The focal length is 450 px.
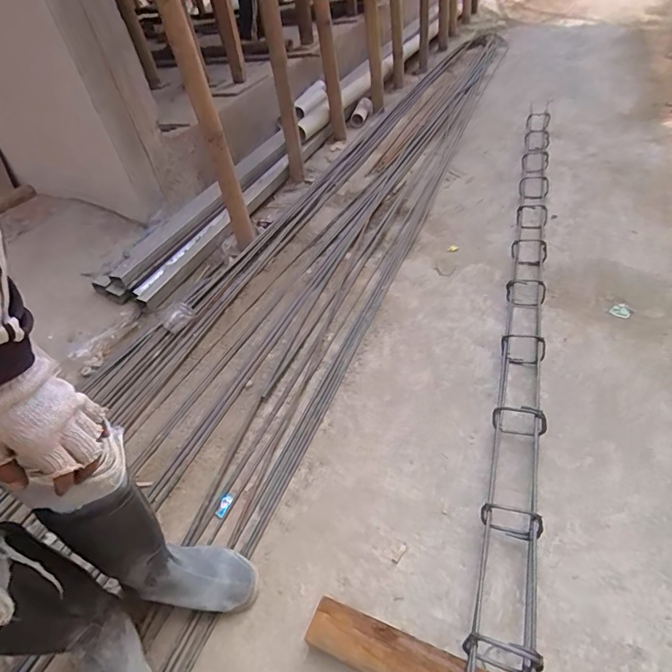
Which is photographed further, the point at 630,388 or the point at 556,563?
the point at 630,388

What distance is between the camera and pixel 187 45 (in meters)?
1.353

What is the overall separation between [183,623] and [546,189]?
1.936m

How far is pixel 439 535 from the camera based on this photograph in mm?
865

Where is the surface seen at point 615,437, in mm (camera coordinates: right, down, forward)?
(600, 219, 967)

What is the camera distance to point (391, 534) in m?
0.883

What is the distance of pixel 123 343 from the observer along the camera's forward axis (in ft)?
4.685

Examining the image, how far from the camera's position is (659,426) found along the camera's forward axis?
982 mm

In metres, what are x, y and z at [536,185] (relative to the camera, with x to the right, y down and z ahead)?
(0.872, -0.653, 1.960)

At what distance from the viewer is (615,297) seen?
1.329 m

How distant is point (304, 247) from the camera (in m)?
1.825

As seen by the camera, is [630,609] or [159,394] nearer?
[630,609]

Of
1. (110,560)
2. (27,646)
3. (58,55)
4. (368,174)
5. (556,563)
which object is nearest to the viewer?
(27,646)

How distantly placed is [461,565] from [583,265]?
1.075 metres

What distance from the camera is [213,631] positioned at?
80.7 centimetres

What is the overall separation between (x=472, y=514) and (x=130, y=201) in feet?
5.631

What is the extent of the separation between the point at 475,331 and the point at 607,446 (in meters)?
0.441

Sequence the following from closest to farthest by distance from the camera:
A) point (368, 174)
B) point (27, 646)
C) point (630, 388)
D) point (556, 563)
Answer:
point (27, 646) → point (556, 563) → point (630, 388) → point (368, 174)

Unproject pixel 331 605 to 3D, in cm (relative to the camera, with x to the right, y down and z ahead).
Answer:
(-0.7, 44.6, 74.7)

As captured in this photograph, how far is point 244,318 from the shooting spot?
1.482m

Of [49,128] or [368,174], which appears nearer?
[49,128]

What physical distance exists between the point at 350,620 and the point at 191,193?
1.879m

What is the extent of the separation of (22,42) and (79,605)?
1715 mm
